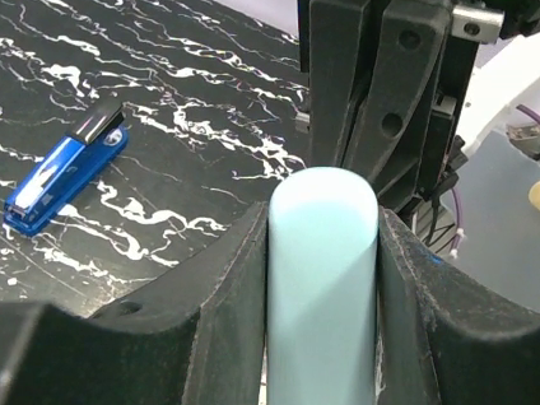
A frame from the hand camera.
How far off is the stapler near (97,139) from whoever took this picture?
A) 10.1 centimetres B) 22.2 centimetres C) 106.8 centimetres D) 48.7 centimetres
D) 48.7 centimetres
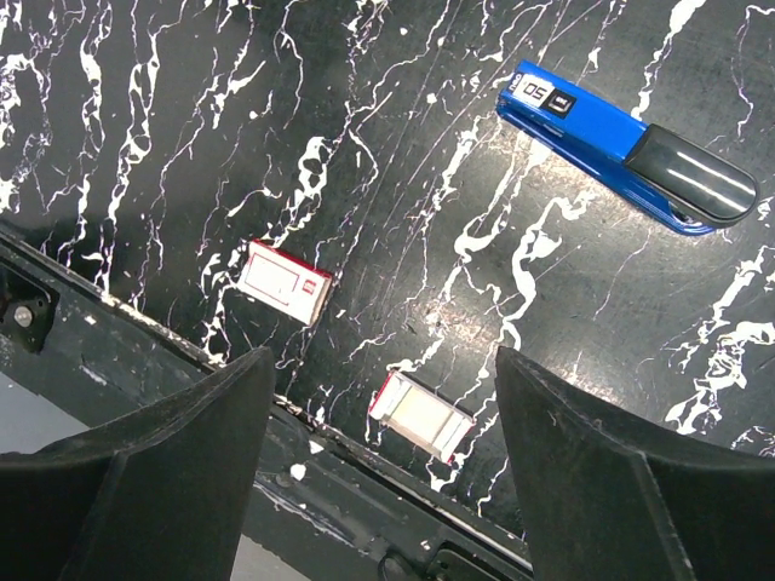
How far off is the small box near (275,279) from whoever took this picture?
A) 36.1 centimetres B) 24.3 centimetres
A) 36.1 centimetres
